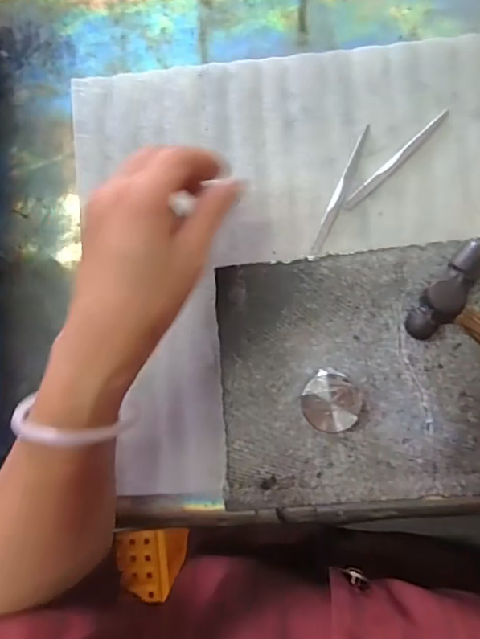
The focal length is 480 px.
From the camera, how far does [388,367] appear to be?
0.295 m

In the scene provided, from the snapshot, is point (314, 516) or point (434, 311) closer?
point (434, 311)

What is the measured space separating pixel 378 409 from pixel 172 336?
0.159 meters

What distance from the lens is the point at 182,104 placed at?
0.362 metres

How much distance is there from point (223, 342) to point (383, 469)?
0.122 meters

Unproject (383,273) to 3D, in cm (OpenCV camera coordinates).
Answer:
(8.9, -2.9, 29.1)

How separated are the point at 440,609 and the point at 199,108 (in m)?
0.351

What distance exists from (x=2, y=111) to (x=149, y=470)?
31.2cm

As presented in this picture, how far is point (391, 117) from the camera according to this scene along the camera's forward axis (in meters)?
0.333

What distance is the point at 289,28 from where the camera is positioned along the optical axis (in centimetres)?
34.7

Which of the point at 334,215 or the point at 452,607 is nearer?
the point at 452,607

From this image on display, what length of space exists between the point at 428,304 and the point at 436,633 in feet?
0.529

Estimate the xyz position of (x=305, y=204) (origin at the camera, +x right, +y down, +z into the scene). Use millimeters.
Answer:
(49, -86, 348)

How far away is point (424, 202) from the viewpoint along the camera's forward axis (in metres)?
0.336

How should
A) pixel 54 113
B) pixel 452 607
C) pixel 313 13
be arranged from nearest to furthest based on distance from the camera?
1. pixel 452 607
2. pixel 313 13
3. pixel 54 113

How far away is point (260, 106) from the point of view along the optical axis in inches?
13.74

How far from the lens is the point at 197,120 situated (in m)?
0.360

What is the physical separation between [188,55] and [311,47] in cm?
9.7

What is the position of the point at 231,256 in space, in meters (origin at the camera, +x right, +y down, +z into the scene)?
(-0.005, -0.048, 0.357)

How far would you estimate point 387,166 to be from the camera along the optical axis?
33.6 cm

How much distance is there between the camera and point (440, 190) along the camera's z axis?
333 millimetres

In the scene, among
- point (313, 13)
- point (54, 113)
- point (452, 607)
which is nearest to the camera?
point (452, 607)
